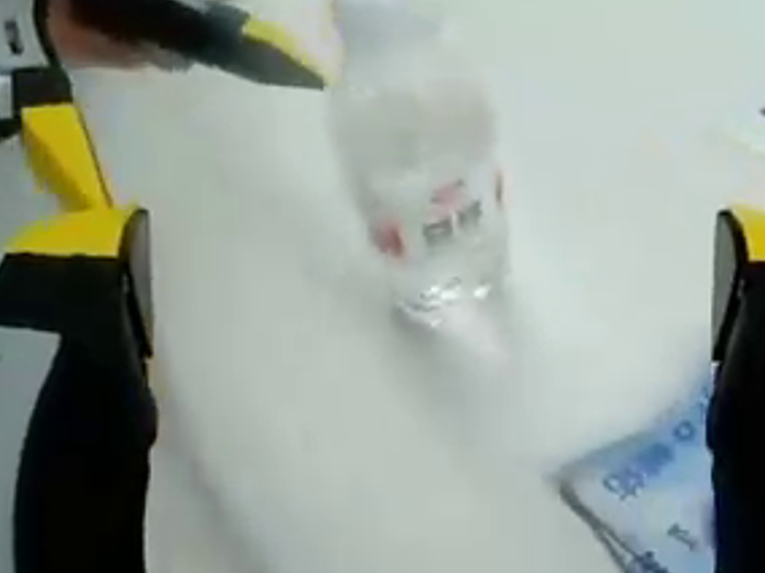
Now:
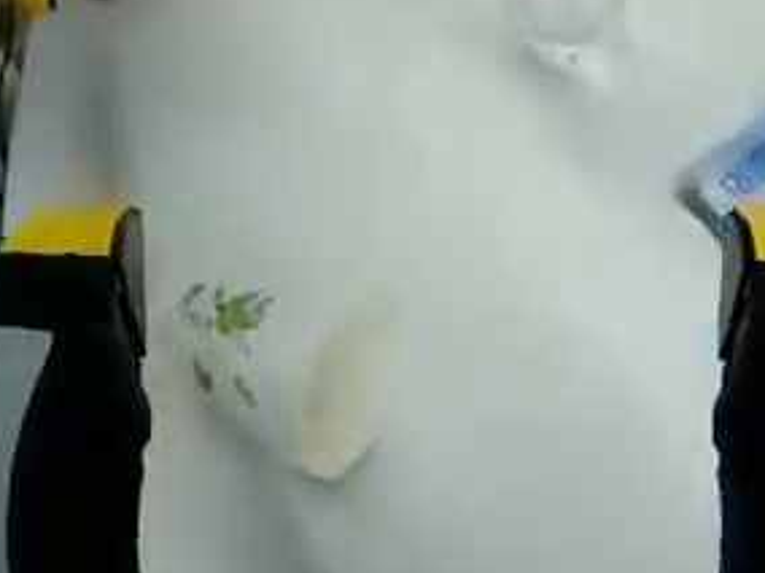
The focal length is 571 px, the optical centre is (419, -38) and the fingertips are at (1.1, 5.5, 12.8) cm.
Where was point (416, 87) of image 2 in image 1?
[279, 344]
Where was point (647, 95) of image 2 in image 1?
[531, 363]
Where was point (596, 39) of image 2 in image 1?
[473, 297]
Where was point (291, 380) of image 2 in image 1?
out of view
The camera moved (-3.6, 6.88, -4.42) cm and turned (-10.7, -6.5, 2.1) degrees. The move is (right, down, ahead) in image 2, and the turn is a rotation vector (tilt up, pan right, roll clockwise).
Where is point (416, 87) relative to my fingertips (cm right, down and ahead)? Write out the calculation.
Same point in image 1: (279, 344)
Lens distortion: too large to triangulate
Depth ≈ 31.7 cm
Right of the camera ≈ -0.2 cm
Down from the camera ≈ 7.1 cm
Offset = (right, down, depth) − fingertips = (-0.2, 7.1, 31.7) − (1.1, 5.5, 12.8) = (-1.3, 1.6, 18.9) cm
Between the fingers? no
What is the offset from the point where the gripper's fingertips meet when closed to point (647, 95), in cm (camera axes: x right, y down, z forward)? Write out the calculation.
Same point in image 1: (531, 363)
Lens distortion: too large to triangulate
Depth ≈ 26.7 cm
Right of the camera ≈ 11.6 cm
Down from the camera ≈ 6.8 cm
Offset = (right, down, depth) − fingertips = (11.6, 6.8, 26.7) − (1.1, 5.5, 12.8) = (10.5, 1.3, 13.9) cm
Between the fingers? no
